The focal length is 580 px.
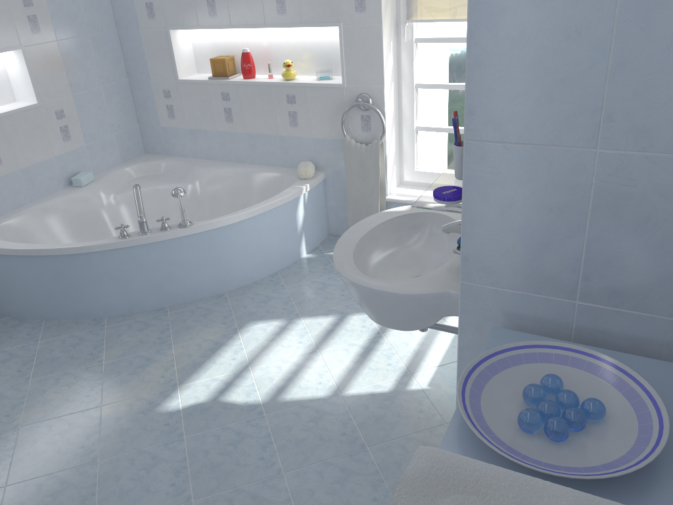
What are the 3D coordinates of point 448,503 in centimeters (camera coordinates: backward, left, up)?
(-74, -14, -32)

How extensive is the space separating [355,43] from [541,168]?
2.38 metres

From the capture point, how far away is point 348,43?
3.31m

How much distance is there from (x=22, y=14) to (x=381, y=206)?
7.87ft

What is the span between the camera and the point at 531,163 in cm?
115

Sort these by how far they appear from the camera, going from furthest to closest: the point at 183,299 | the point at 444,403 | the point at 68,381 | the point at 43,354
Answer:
the point at 183,299, the point at 43,354, the point at 68,381, the point at 444,403

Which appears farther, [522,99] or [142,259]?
[142,259]

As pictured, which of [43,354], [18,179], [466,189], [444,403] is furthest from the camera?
[18,179]

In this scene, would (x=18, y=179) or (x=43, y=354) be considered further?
(x=18, y=179)

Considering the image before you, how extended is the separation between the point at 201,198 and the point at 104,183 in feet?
2.14

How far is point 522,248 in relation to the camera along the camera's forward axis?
1.24 m

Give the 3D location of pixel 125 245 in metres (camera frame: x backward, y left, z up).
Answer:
(-3.04, 1.10, 0.04)

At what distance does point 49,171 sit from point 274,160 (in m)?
1.43

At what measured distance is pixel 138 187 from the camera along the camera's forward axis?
316 centimetres

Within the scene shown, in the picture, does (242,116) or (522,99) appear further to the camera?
(242,116)

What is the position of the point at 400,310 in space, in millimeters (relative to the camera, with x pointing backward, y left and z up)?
(-1673, -184, -165)

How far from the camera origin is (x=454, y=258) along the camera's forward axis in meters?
1.78

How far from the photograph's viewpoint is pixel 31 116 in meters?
3.56

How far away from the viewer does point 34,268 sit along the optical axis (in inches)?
122

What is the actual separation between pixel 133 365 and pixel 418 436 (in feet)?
4.64

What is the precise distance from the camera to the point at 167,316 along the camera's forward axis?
318cm

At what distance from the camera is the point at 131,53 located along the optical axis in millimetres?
4056

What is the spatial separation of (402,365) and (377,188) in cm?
127
